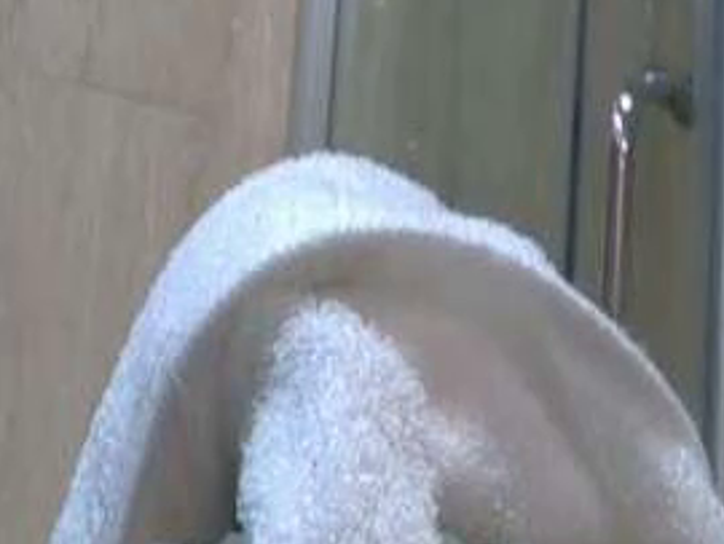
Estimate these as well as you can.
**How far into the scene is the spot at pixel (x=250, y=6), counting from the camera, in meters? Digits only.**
0.840

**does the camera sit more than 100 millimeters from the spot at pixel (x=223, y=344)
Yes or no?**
Yes.

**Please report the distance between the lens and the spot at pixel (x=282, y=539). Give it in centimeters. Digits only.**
16.0

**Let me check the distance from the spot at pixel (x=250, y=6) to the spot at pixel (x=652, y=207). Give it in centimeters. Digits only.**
48.1

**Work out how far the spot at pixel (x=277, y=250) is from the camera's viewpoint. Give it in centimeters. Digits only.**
18.2

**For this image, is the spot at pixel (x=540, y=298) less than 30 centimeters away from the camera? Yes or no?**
Yes.

